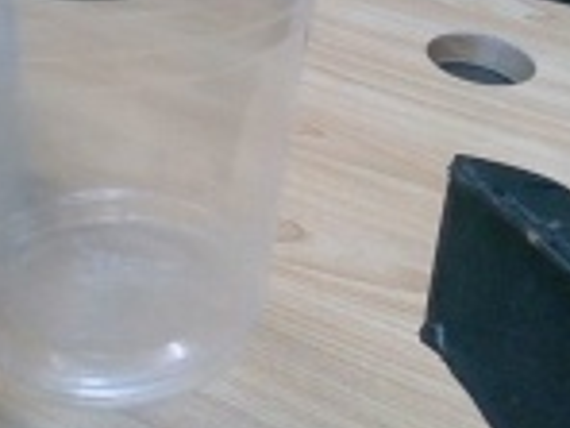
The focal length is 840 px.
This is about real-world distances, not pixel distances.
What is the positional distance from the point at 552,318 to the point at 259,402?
0.17 meters

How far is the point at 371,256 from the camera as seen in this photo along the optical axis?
305 mm

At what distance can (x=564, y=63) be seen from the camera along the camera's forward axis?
433 millimetres

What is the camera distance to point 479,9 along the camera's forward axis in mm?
471

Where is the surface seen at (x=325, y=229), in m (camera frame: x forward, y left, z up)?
(0.312, -0.013, -0.005)

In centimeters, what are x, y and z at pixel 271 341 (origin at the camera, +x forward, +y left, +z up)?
(26.8, 0.5, -3.9)

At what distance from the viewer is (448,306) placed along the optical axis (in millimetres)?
108

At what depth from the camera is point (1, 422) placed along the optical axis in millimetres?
228

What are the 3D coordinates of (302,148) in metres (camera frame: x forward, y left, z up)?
(0.349, -0.005, 0.027)

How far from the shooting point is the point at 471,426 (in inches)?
10.10

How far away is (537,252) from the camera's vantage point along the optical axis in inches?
3.42

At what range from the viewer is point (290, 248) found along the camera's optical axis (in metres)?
0.30

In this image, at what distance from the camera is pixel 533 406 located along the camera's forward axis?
9.0 centimetres
